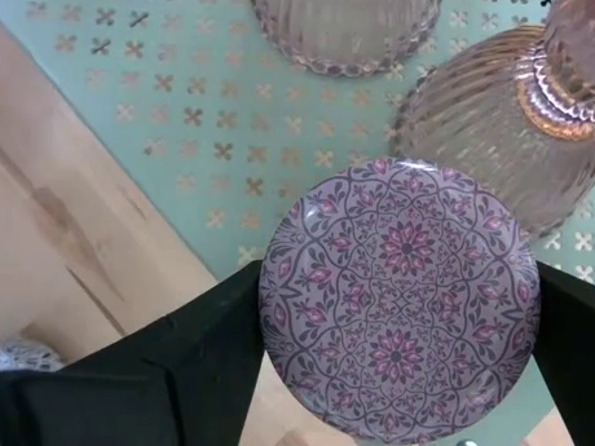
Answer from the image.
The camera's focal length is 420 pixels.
(1) Sweeping your eyes across from the left edge, would the lavender patterned candle be seen before or after the midpoint?
Solution: after
(2) If air were blown at the lavender patterned candle from the photo's middle outward, which way would the lavender patterned candle be pushed, right or left?
Solution: right
